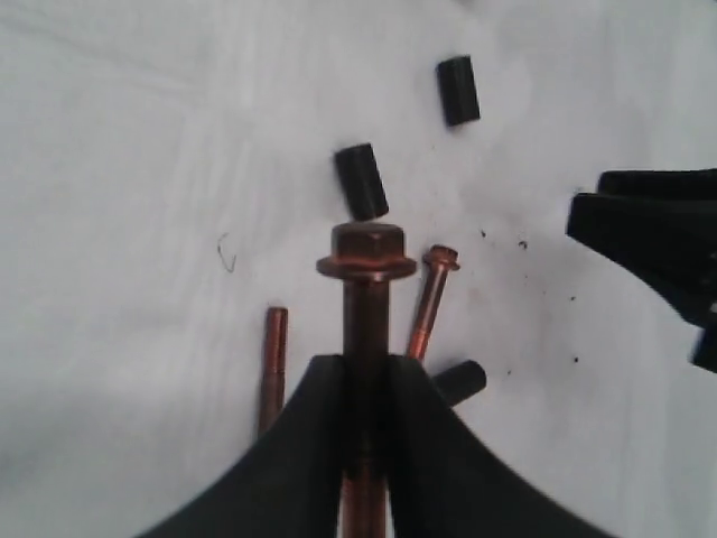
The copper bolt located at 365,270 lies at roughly 10.1 cm from the camera.
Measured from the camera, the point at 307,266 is 26.2 cm away.
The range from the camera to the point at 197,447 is 22.6 cm.
